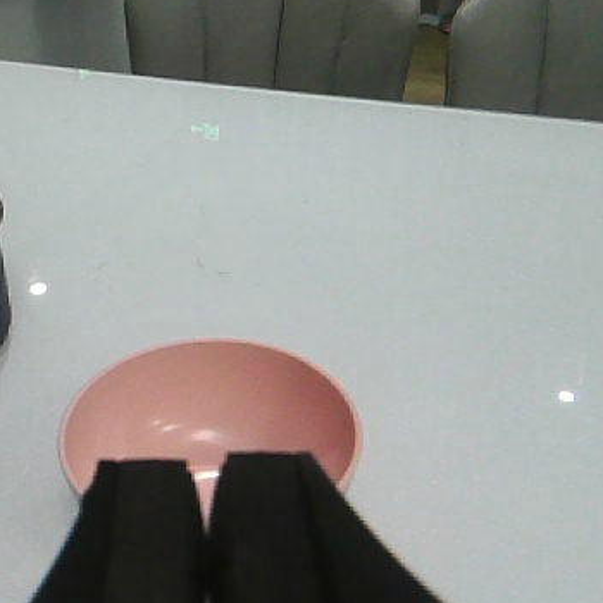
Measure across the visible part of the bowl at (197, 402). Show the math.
Physical size ≈ 13.2 cm
Edge pixels: (62, 426), (359, 426)
Apparent size = 359 - 62 = 297 px
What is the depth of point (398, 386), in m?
0.49
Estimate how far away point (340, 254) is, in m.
0.63
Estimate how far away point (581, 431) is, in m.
0.45
